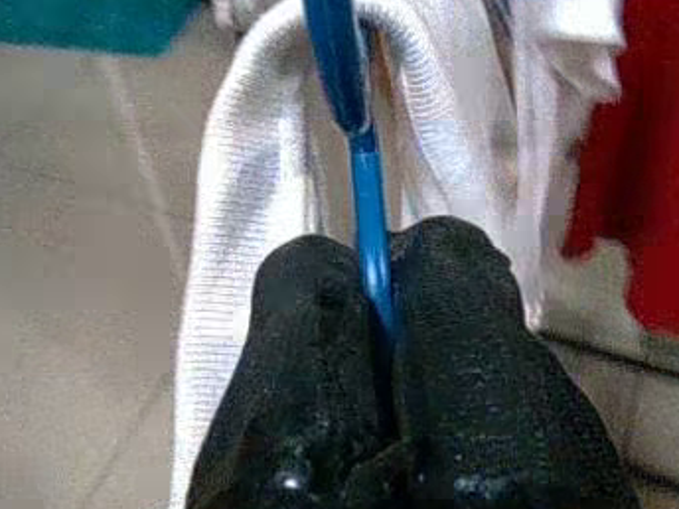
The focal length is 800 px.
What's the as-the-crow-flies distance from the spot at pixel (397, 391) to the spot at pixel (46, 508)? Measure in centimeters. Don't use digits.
ninety-eight centimetres

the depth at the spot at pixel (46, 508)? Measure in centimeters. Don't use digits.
ninety-four centimetres

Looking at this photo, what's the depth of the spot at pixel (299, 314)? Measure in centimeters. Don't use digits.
eight centimetres

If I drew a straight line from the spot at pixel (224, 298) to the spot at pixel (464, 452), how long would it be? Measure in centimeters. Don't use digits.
seven centimetres

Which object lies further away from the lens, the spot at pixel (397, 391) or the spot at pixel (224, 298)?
the spot at pixel (224, 298)

